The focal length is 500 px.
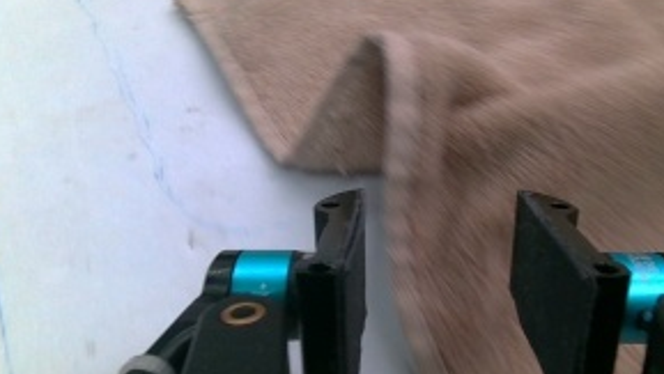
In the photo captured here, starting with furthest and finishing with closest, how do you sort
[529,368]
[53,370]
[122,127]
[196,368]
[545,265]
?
[122,127], [53,370], [529,368], [545,265], [196,368]

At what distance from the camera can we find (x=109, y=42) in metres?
0.216

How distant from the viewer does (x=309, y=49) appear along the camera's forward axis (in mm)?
204

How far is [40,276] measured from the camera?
0.511 ft

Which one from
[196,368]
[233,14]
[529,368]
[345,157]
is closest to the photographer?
[196,368]

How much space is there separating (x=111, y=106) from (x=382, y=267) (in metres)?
0.121

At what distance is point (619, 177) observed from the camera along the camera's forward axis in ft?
0.465

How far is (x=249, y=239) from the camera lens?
0.511 feet

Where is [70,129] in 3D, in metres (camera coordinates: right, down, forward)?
(-0.091, -0.020, 0.189)

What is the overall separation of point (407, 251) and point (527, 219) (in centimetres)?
3.3

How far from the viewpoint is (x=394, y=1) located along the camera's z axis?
218 millimetres

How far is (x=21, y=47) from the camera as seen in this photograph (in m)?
0.218

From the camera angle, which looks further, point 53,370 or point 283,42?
point 283,42

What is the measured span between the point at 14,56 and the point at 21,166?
0.060 m

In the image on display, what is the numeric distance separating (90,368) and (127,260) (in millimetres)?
32

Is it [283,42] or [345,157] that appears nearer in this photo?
[345,157]

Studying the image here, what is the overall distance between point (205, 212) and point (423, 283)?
7.8 cm

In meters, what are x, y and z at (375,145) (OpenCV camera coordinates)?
(0.014, -0.013, 0.158)

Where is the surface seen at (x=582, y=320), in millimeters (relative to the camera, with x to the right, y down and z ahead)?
(38, 20, 70)

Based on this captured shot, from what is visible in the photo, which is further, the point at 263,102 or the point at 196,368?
the point at 263,102

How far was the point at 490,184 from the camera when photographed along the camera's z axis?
0.458 ft

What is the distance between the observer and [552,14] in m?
0.202
